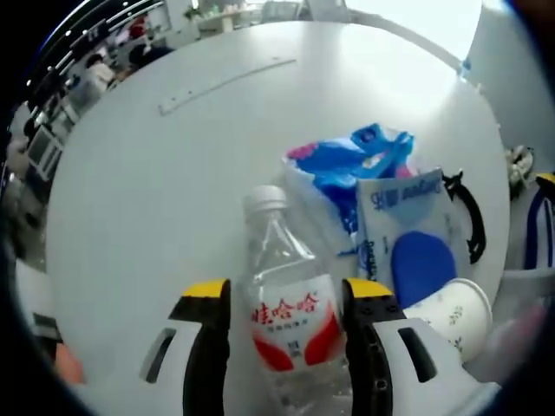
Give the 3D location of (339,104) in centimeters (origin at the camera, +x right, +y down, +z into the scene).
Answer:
(7.8, -14.3, 23.0)

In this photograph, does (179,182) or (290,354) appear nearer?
(290,354)

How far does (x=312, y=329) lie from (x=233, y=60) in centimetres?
48.7

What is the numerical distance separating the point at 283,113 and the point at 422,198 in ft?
0.62

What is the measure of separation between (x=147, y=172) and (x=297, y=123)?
19.6cm

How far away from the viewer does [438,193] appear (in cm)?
13.7

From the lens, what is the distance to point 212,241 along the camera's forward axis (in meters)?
0.14

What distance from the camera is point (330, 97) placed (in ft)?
0.78

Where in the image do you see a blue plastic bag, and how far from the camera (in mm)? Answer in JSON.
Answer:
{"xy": [347, 169], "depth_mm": 149}

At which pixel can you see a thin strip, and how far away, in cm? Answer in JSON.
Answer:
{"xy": [225, 85], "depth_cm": 25.9}

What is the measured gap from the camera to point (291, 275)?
86 millimetres

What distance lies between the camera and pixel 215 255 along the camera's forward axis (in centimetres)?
14.0

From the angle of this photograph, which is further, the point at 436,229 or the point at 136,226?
the point at 136,226

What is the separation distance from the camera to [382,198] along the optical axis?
0.14m

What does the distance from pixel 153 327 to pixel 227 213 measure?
0.14m

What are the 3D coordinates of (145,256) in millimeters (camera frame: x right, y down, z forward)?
(-137, 51, 136)

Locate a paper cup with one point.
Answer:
[451,314]

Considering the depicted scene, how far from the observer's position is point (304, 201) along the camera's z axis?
0.498 feet

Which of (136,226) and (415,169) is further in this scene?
(415,169)

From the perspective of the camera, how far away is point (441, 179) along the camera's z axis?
13.7cm

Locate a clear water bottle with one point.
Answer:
[288, 321]

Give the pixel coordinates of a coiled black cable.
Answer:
(476, 217)
